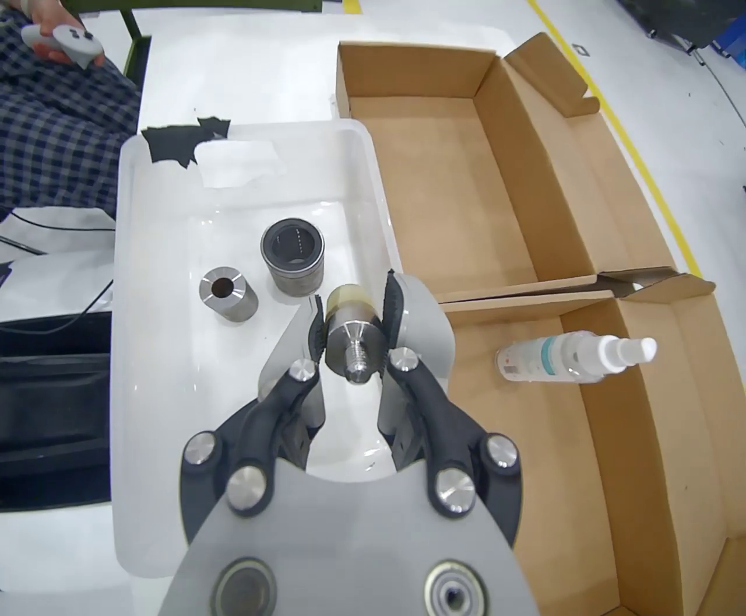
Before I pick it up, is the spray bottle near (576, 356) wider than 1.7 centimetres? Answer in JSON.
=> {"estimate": true}
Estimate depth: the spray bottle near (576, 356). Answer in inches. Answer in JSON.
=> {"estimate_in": 7.8}
